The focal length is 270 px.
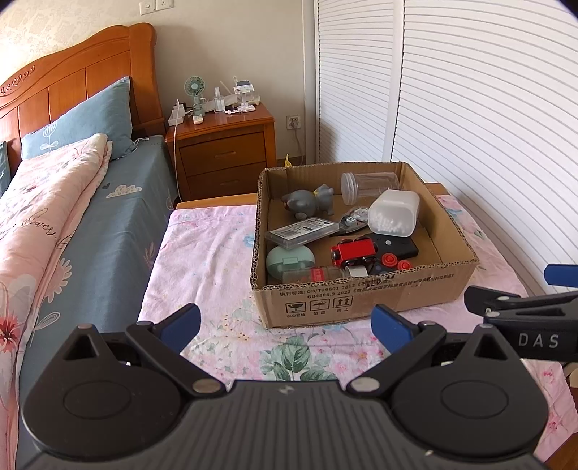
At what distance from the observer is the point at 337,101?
1152mm

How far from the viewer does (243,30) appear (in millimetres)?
1057

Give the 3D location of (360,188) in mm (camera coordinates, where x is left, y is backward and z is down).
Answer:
(-118, -417, -88)

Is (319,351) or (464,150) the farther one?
(464,150)

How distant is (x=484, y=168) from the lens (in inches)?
18.20

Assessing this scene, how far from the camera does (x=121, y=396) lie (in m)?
0.048

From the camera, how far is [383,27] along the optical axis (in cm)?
61.8

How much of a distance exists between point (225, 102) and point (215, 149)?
0.300m

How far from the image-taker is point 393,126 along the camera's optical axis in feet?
2.488

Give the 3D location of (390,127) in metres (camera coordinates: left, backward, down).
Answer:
(-0.336, -0.772, -0.374)

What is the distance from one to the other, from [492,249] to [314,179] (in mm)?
333

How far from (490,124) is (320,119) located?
3.742ft

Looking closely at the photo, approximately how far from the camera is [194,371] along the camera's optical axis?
0.065m

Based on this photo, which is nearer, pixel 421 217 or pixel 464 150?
pixel 421 217

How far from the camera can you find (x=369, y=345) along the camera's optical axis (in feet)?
0.897

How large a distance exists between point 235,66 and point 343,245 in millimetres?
1326

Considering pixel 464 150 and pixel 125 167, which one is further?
pixel 125 167

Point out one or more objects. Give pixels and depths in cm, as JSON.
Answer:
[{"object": "floral cloth", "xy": [217, 260], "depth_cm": 38.2}, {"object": "cardboard box", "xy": [361, 297], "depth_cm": 26.2}]
